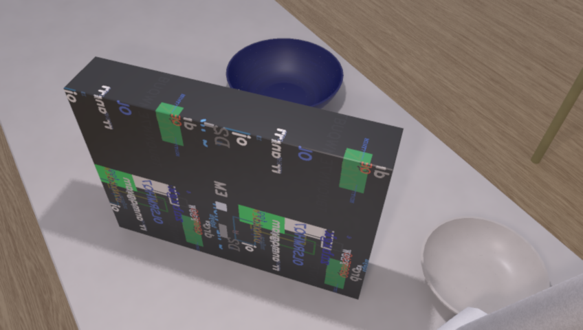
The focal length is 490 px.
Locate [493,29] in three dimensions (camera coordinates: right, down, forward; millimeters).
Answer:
(845, -566, 2064)

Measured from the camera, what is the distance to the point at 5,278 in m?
1.241

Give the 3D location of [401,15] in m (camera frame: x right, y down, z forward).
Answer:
(0.475, -0.644, 2.122)

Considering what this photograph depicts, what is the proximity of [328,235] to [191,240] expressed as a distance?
18.6cm

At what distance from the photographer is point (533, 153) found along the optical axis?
1546 mm

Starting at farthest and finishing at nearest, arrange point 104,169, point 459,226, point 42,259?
point 42,259
point 459,226
point 104,169

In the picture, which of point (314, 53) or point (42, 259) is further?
point (42, 259)

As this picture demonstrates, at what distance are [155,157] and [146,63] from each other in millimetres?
415

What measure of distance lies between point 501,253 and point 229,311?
33.2 cm

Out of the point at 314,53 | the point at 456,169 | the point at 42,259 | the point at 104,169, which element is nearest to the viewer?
the point at 104,169

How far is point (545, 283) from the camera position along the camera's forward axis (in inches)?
21.53

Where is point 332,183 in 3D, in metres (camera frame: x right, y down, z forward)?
(0.036, 0.017, 0.434)

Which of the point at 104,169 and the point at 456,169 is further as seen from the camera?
the point at 456,169

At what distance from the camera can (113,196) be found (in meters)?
0.573

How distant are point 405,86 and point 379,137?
1437 mm

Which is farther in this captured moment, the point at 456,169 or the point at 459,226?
the point at 456,169

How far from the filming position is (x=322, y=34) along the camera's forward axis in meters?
2.008

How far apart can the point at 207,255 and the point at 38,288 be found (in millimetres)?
843

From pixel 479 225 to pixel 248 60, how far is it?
437 mm

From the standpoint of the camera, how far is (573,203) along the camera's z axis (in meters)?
1.451

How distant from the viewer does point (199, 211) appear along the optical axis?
0.536 m

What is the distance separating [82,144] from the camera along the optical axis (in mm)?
718

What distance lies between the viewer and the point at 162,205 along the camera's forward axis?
0.551 metres
